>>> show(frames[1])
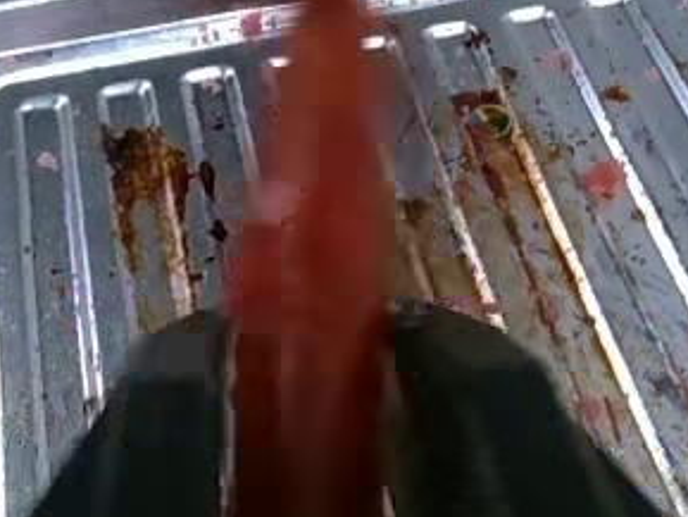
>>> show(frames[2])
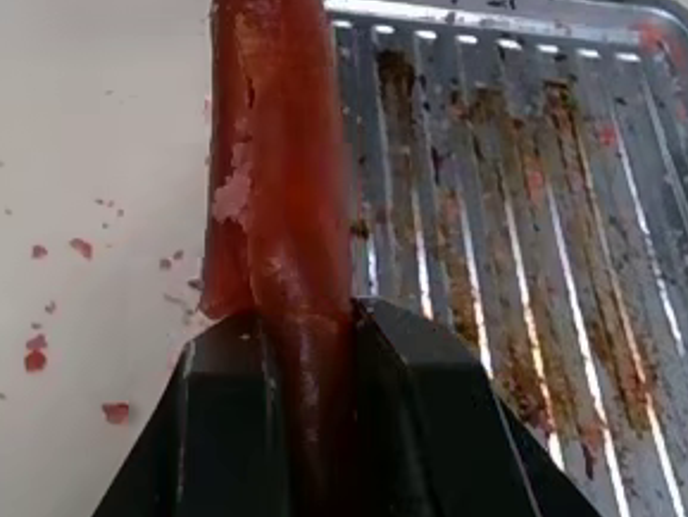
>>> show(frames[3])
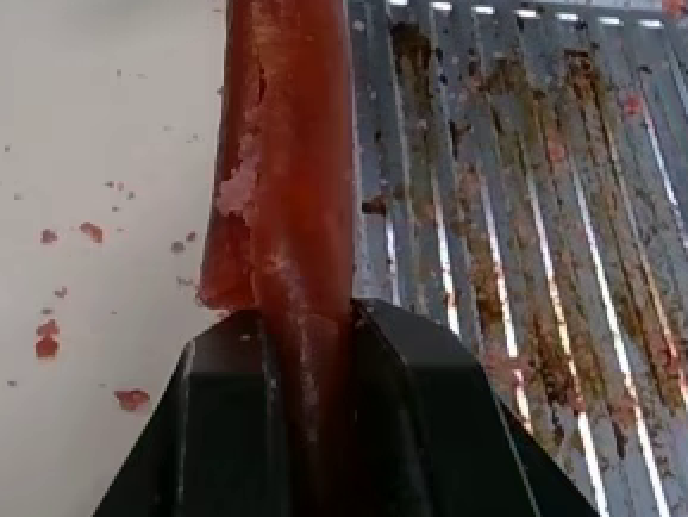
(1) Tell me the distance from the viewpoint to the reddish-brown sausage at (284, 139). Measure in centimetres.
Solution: 10.4 cm.
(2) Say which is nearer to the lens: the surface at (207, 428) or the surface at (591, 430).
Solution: The surface at (207, 428).
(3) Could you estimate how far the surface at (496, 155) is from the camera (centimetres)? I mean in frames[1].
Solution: 13.0 cm.
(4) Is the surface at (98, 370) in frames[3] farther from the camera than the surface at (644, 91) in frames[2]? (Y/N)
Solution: N.
